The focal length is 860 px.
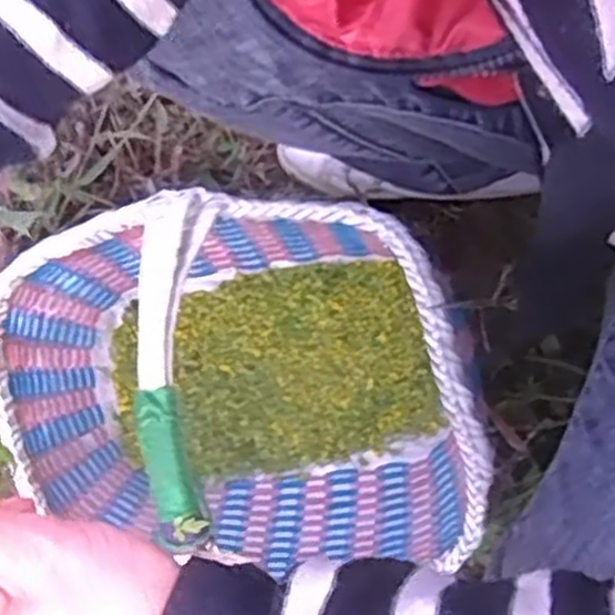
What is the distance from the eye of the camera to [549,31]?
251mm

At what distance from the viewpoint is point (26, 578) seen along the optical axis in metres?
0.239

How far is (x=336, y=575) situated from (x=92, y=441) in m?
0.458

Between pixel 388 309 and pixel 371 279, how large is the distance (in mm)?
26

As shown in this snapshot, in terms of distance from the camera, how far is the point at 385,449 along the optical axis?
673mm

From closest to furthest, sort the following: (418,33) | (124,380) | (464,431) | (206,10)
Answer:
(418,33)
(206,10)
(464,431)
(124,380)

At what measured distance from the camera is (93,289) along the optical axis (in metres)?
0.672

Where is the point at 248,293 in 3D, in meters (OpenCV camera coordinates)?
(-0.046, -0.011, 0.676)

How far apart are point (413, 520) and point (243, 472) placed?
0.155 m

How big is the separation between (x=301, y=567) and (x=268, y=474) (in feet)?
1.410

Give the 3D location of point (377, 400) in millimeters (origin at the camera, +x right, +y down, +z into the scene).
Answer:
(54, 72, 665)

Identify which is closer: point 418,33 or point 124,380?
point 418,33

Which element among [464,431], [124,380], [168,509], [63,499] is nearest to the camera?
[168,509]

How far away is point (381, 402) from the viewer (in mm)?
666

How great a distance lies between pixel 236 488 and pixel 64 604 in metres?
0.452

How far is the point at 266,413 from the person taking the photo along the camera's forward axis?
0.671m

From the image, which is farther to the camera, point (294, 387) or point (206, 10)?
point (294, 387)

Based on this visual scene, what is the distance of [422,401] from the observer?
667 mm

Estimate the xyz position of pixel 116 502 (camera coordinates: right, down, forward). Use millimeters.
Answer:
(-147, 151, 652)

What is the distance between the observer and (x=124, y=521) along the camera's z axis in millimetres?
638

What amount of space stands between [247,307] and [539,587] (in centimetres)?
43.4

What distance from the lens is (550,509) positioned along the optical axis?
1.162 feet

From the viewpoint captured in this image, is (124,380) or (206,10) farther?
(124,380)
